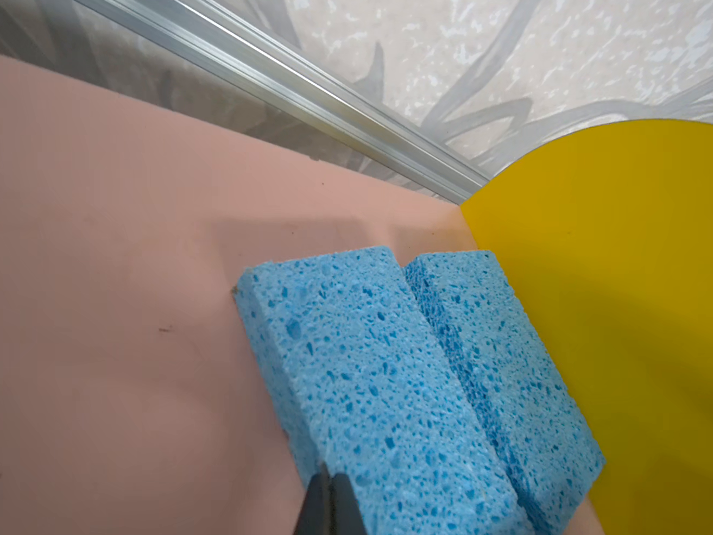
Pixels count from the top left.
the aluminium frame rail @ (264,63) compared to the spot at (278,488), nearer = spot at (278,488)
depth to the spot at (648,146) (centimeters) = 19.7
distance camera to the spot at (299,79) (centimeters) = 26.2
